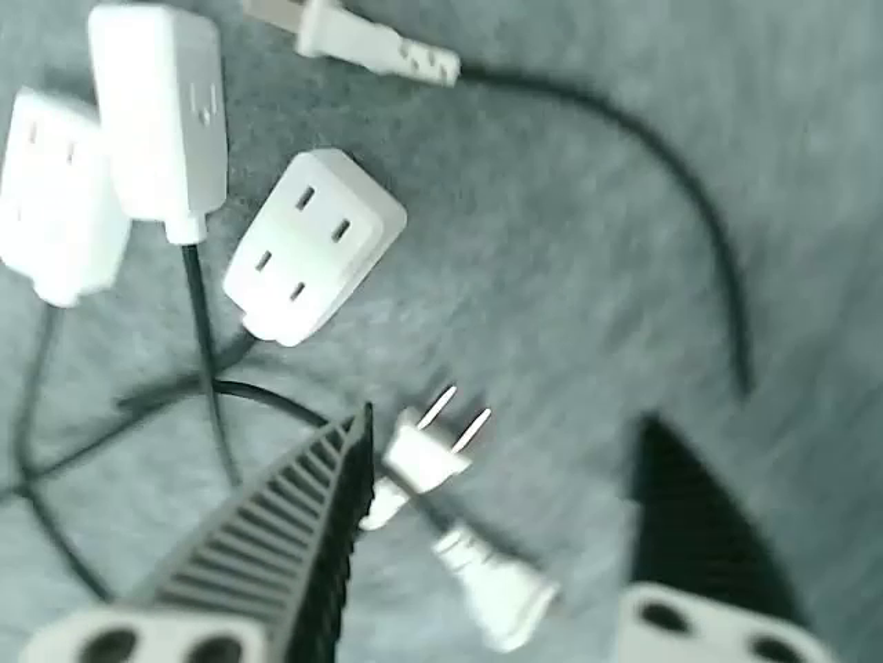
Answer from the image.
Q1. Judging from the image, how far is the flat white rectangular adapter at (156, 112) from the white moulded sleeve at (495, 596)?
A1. 16.2 cm

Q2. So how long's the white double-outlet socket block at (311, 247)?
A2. 5.1 cm

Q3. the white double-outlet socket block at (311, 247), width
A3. 3.0 cm

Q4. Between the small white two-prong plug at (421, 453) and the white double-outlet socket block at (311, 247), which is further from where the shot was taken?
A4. The small white two-prong plug

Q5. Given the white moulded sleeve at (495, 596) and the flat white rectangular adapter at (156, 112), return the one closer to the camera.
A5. The flat white rectangular adapter

